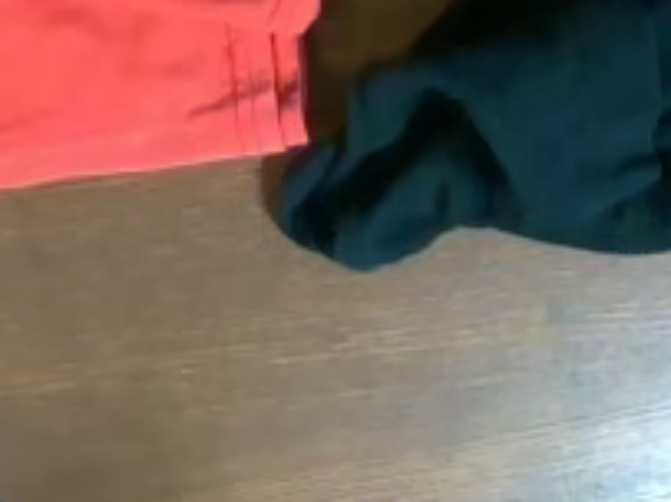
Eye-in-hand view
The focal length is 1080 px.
[request] Estimate the distance from the camera to the spot at pixel (160, 288). Measure in cm.
[reply] 40.9
[request] What is the true 3D distance from the spot at pixel (378, 34) to the spot at pixel (110, 292) in cm?
[reply] 14.1
[request] Give the depth of the spot at pixel (110, 292) relative to the camera. Measure in cm.
[reply] 40.8
[request] How distant is the spot at pixel (84, 127) from the spot at pixel (160, 288) in cm?
[reply] 6.9
[request] I want to know how far the spot at pixel (170, 189) is from the camera. Measure in cm.
[reply] 40.6
[request] What's the depth of the spot at pixel (84, 127) in this frame in cm?
[reply] 38.6
